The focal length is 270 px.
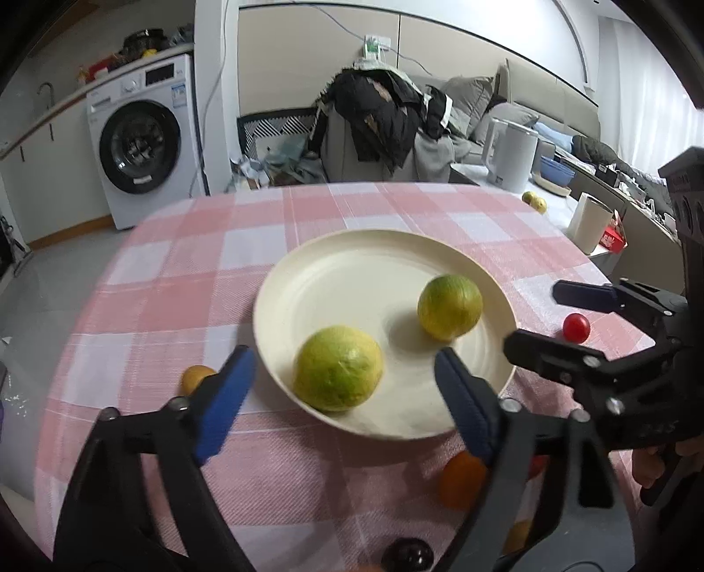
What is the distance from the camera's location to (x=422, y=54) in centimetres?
131.2

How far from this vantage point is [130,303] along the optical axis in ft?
0.659

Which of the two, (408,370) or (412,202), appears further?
(412,202)

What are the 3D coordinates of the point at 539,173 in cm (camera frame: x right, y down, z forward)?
(82.3, -43.0, 86.4)

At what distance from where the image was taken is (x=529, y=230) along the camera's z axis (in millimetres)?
344

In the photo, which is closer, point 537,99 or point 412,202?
point 412,202

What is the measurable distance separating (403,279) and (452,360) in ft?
0.475

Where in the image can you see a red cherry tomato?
(576, 327)

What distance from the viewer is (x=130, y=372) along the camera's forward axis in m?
0.149

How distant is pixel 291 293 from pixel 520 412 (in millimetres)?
177

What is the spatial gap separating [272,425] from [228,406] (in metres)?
0.076

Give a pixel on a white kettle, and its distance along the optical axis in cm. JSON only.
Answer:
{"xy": [512, 154], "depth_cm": 65.5}

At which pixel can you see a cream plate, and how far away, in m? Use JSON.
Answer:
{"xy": [334, 264], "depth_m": 0.240}

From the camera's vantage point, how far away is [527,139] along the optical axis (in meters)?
0.606

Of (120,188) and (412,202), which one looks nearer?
(412,202)

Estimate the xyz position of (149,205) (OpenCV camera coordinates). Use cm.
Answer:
(-98.0, -35.3, 107.2)

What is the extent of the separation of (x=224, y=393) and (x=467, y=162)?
4.467 ft

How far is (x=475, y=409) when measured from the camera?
0.225 feet

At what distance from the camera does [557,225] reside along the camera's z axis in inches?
22.77

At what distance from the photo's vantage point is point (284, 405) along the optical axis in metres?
0.150
